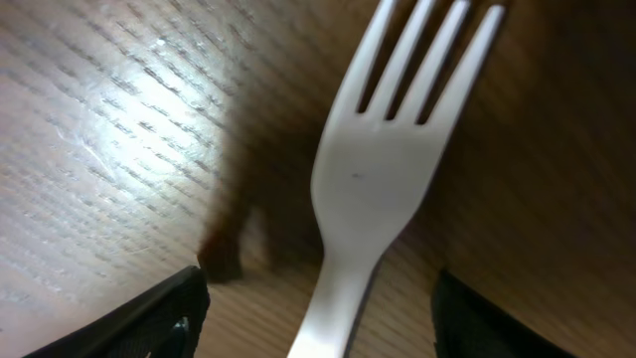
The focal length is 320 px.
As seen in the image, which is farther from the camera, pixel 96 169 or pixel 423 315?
pixel 423 315

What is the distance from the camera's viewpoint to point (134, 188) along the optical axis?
8.4 centimetres

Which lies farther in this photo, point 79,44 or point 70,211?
point 70,211

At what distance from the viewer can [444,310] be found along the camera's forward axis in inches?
3.38

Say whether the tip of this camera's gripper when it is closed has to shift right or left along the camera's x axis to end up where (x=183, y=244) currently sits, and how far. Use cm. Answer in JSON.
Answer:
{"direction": "left", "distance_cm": 3.8}

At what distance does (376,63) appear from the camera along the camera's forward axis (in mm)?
64

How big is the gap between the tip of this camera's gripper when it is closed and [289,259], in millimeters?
13

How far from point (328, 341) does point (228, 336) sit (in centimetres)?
3.8

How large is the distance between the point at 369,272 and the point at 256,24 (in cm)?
7.2

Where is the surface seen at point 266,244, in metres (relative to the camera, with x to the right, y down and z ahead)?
(-0.014, 0.019, 0.092)

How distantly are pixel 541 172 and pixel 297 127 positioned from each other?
0.058m

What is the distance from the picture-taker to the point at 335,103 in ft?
0.225

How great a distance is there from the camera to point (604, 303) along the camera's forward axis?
9.9 centimetres

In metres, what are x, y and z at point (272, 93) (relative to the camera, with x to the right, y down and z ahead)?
(-0.009, -0.018, 0.069)

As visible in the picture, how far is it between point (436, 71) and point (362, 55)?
0.015m

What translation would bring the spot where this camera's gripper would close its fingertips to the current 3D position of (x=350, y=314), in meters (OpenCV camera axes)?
(0.012, 0.009, 0.009)

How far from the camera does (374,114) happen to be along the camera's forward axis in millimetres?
69

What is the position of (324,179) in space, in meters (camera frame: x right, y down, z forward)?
(0.002, 0.000, 0.079)

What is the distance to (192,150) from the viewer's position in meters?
0.077

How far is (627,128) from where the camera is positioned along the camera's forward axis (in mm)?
69

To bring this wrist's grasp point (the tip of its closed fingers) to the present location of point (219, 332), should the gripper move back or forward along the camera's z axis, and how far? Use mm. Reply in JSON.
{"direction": "forward", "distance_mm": 22}

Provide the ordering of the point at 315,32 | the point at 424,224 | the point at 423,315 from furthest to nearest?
the point at 423,315 → the point at 424,224 → the point at 315,32

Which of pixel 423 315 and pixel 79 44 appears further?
pixel 423 315

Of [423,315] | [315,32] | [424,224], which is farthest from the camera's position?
[423,315]

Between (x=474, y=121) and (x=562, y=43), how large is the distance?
2.0 centimetres

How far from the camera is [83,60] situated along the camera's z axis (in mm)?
67

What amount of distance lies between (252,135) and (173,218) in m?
0.036
